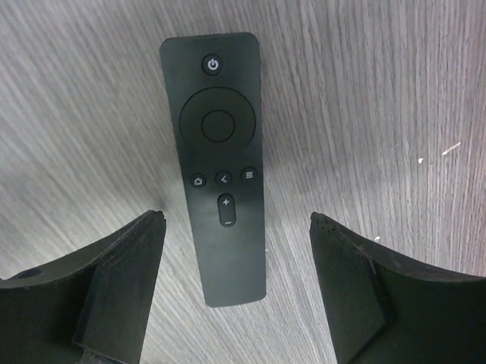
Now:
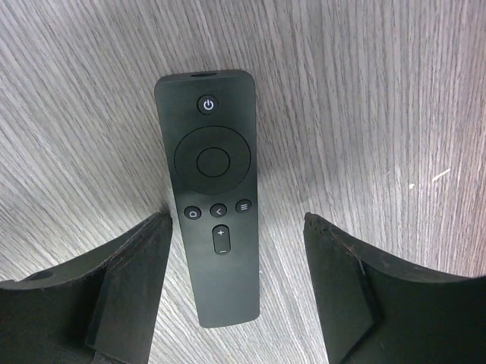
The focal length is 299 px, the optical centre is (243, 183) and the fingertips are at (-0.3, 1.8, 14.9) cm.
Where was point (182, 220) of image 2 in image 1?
[188, 188]
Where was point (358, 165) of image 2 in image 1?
[364, 137]
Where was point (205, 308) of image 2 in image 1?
[210, 285]
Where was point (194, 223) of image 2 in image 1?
[199, 191]
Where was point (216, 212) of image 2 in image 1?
[221, 180]
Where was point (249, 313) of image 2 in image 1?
[255, 292]
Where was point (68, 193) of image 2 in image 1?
[75, 161]
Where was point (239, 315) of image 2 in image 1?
[245, 295]
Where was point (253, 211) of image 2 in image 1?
[258, 180]
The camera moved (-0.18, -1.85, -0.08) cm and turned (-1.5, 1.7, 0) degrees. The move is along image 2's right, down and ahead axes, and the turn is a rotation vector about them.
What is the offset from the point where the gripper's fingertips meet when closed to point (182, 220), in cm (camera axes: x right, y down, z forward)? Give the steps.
In image 1: (188, 188)
Lens distortion: small
Without the rotation = (188, 188) rotated by (1.5, -1.7, 0) degrees = (179, 180)
Shift in y = 180 - 220 = -40 px
Pixels from centre = 180 - 183 = -3 px
Depth = (focal length * move down - pixels from centre * move ahead) / shift = (299 * (-1.85) - (-3) * (-0.08)) / (-40) = (-553.15 - 0.24) / (-40) = -553.39 / (-40) = 13.8 cm
Right of the camera = (x - centre x) * depth / focal length = (182 - 243) * 13.8 / 299 = -2.8 cm
Down from the camera = (y - centre y) * depth / focal length = (220 - 183) * 13.8 / 299 = 1.7 cm
From the fingertips = (right, down, depth) - fingertips = (-2.8, 1.7, 13.8) - (-0.3, 1.8, 14.9) = (-2.5, -0.1, -1.1) cm
Between the fingers? maybe
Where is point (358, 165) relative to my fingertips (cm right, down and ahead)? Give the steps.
In image 1: (364, 137)
Lens distortion: small
Without the rotation = (364, 137) rotated by (1.5, -1.7, 0) degrees = (354, 130)
Shift in y = 130 - 165 = -35 px
Pixels from centre = 130 - 183 = -53 px
Depth = (focal length * move down - pixels from centre * move ahead) / shift = (299 * (-1.85) - (-53) * (-0.08)) / (-35) = (-553.15 - 4.24) / (-35) = -557.39 / (-35) = 15.9 cm
Right of the camera = (x - centre x) * depth / focal length = (358 - 243) * 15.9 / 299 = 6.1 cm
Down from the camera = (y - centre y) * depth / focal length = (165 - 183) * 15.9 / 299 = -1.0 cm
From the fingertips = (right, down, depth) - fingertips = (6.1, -1.0, 15.9) - (-0.3, 1.8, 14.9) = (6.4, -2.8, 1.0) cm
Between the fingers? no
